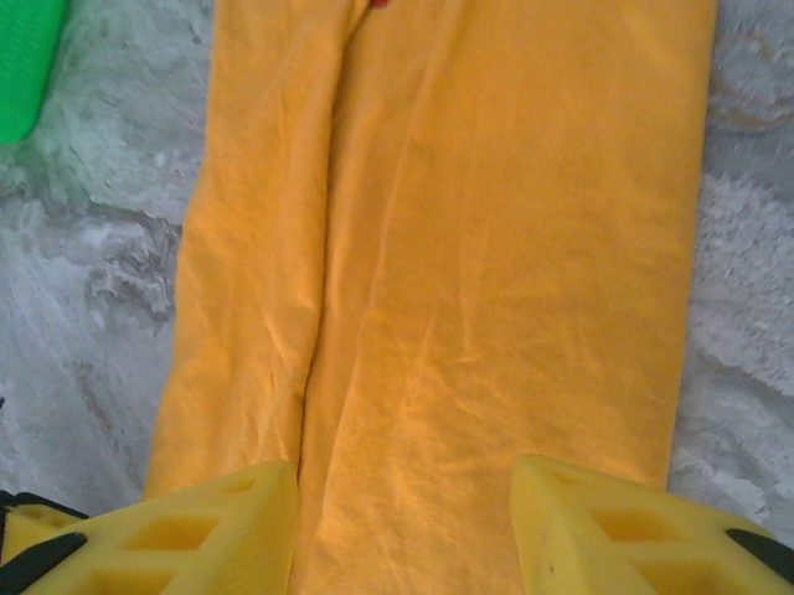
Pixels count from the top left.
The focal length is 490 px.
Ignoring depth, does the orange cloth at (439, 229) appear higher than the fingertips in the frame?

yes

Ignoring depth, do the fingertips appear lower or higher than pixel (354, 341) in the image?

lower

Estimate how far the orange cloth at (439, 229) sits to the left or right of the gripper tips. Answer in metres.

right by 0.015 m

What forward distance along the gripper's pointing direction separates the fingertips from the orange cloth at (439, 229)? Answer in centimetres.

roughly 10.7 cm

